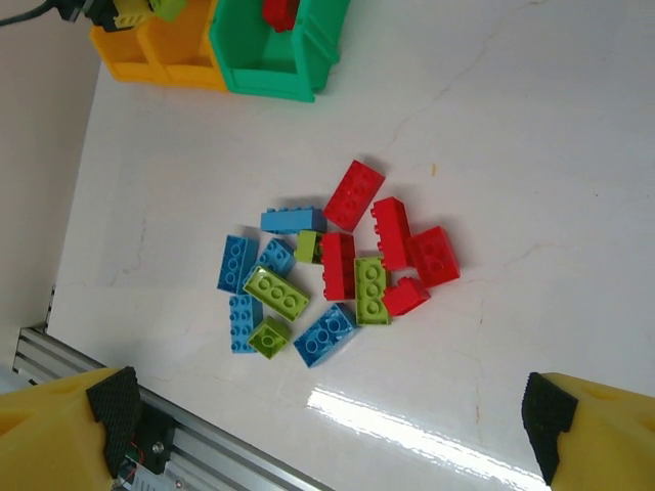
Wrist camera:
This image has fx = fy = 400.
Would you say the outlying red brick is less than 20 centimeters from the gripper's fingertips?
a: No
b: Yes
a: No
